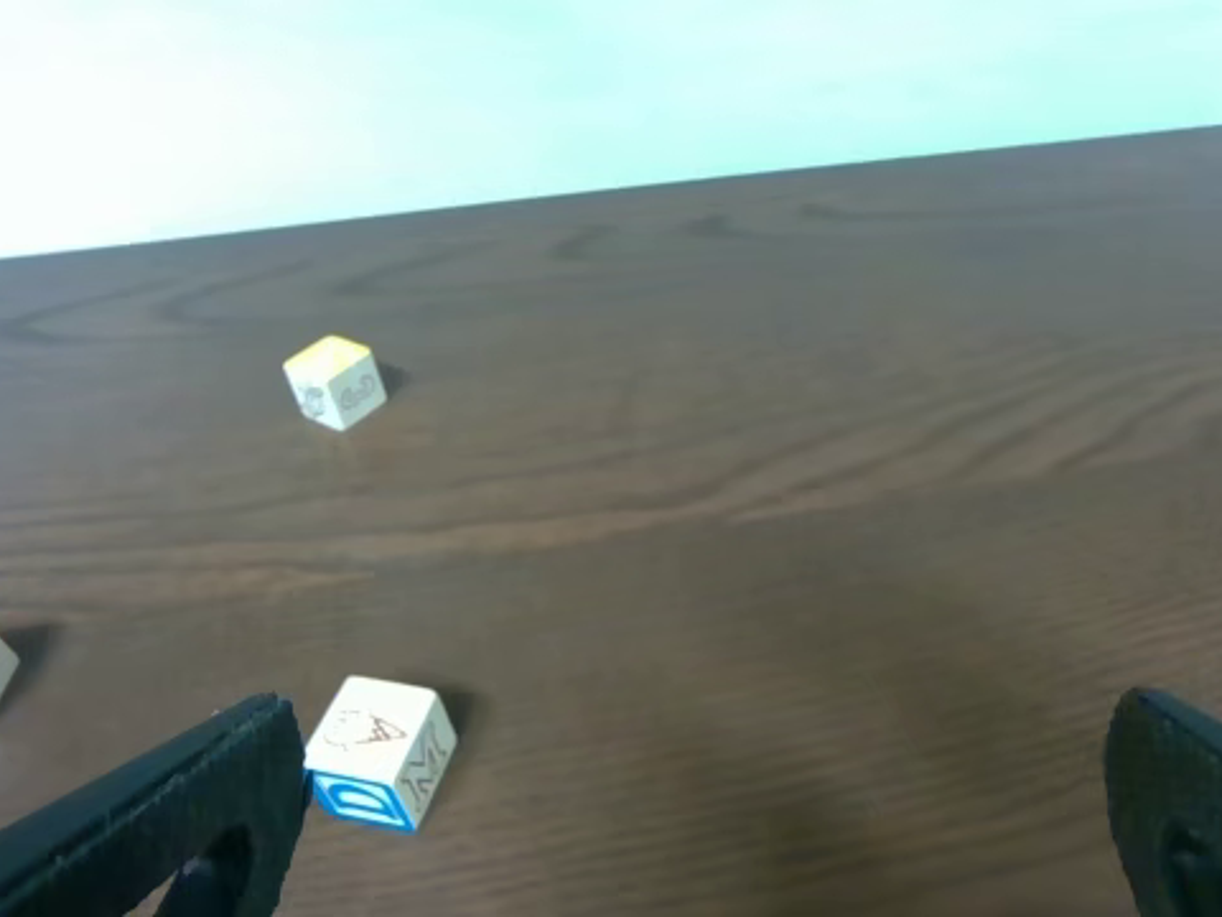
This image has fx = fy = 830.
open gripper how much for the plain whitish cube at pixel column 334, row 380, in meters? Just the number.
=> 0.039
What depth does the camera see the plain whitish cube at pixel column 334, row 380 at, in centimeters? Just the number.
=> 37.9
